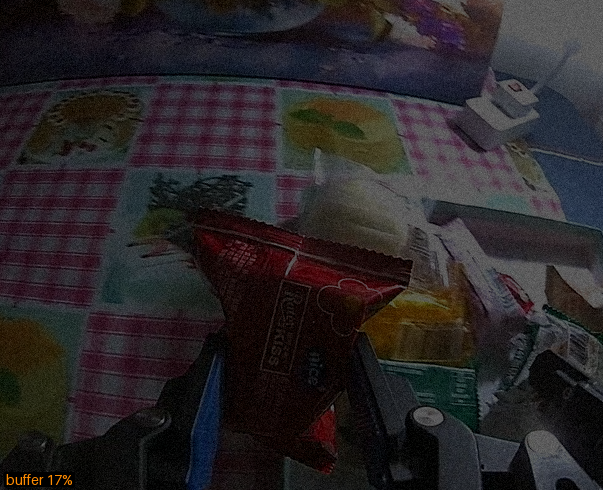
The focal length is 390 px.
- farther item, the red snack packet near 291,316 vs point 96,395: Point 96,395.
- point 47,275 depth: 23.7 centimeters.
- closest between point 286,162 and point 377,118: Point 286,162.
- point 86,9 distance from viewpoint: 31.2 centimeters.
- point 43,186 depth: 27.8 centimeters.
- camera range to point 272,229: 13.3 centimeters.
